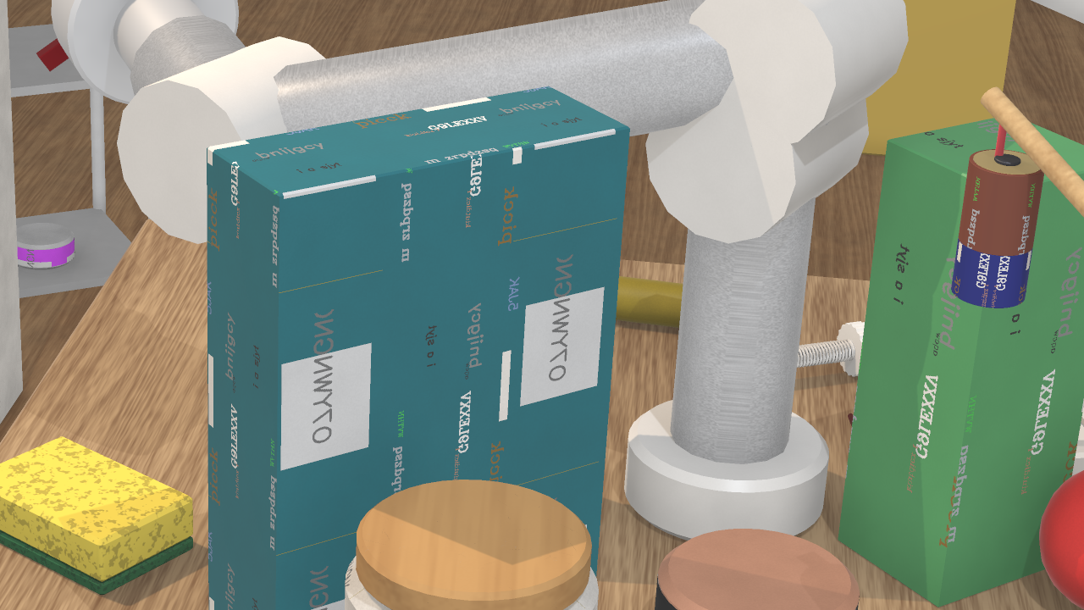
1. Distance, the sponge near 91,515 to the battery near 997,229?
0.425 meters.
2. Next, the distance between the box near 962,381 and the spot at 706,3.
0.193 meters.
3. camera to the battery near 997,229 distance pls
0.797 meters.
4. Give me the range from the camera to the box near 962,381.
0.983 meters.
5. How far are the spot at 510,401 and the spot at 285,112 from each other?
0.178 meters.
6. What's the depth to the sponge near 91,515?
1.004 meters.
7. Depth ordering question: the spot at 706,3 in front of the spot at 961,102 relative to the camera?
Yes.
